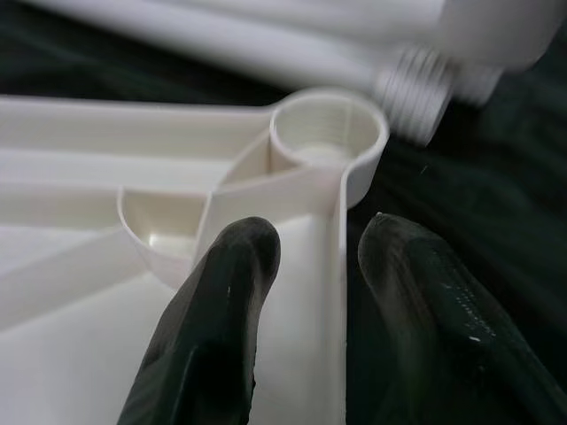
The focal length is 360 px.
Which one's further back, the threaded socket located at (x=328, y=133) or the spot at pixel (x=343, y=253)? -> The farther one is the threaded socket located at (x=328, y=133).
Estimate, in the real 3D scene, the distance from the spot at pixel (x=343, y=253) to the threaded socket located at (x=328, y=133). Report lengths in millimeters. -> roughly 71mm
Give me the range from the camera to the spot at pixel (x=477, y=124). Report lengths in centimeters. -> I'd say 20.1cm.
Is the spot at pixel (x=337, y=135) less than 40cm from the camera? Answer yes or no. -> yes
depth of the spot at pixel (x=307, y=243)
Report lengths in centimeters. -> The camera is 14.3cm from the spot at pixel (x=307, y=243).
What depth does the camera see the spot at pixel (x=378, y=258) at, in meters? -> About 0.084m from the camera.
